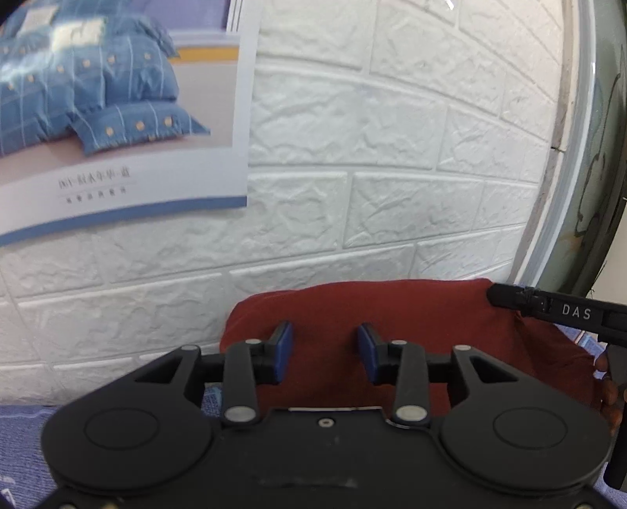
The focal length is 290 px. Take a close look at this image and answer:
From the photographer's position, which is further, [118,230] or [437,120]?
[437,120]

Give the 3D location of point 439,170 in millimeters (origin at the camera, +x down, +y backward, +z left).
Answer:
(-80, -237, -105)

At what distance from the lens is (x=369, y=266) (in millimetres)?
252

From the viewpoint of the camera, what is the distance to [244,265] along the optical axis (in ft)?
0.636

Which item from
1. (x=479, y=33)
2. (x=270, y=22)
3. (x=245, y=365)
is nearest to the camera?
(x=245, y=365)

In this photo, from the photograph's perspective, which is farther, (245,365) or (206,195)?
(206,195)

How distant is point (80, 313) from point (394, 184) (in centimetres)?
25.1

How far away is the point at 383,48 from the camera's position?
15.8 centimetres

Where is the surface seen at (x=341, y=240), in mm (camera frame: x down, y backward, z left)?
(-15, -224, -16)

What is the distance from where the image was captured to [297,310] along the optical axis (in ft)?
0.505

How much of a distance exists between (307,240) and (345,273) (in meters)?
0.051

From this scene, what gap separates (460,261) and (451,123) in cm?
17.6

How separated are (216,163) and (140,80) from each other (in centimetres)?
6.5

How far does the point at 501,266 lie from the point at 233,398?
1.556ft

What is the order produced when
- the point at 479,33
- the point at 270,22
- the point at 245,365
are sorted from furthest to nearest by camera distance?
the point at 479,33 > the point at 270,22 > the point at 245,365

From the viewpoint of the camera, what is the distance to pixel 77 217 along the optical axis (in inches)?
4.74

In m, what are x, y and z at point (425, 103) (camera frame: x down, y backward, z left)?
(-0.122, -0.196, -0.082)

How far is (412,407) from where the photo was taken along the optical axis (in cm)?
6.3

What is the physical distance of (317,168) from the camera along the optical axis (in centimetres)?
18.5

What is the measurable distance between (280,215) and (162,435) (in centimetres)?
15.5

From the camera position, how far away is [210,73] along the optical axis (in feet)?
0.409

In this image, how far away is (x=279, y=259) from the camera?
20.5 centimetres

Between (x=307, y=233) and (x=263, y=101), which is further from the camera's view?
(x=307, y=233)
